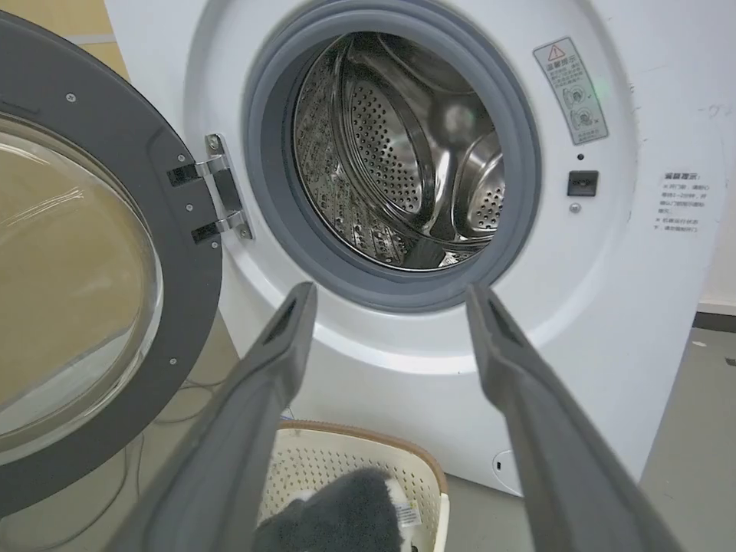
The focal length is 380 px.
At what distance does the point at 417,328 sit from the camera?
468 millimetres

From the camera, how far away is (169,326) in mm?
467

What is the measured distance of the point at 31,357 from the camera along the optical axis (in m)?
0.374

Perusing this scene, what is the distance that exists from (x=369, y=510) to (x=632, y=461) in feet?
1.005

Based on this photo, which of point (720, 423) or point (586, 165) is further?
point (720, 423)

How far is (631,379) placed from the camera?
1.149 ft

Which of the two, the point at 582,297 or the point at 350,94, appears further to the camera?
the point at 350,94

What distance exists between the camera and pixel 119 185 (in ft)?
1.287

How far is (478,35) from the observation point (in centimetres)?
28.7

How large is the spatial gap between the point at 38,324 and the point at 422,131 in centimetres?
63.0

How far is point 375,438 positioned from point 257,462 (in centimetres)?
47.9

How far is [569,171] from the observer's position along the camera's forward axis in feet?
0.996

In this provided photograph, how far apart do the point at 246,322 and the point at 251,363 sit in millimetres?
549

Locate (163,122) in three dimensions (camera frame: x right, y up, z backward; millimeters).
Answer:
(-220, 166, -408)

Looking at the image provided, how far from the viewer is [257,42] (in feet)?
1.216

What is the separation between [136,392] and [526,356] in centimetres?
49.3

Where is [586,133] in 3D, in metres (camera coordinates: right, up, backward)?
(0.172, 0.112, -0.285)

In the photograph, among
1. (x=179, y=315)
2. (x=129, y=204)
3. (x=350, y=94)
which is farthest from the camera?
(x=350, y=94)

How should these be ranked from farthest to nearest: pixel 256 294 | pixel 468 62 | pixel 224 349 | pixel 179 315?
pixel 224 349, pixel 256 294, pixel 179 315, pixel 468 62

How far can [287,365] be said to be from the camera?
0.279 ft

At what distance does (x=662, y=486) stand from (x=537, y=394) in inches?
26.18

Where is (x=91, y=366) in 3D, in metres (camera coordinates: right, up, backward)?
(-0.303, -0.100, -0.416)

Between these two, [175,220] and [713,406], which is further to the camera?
[713,406]
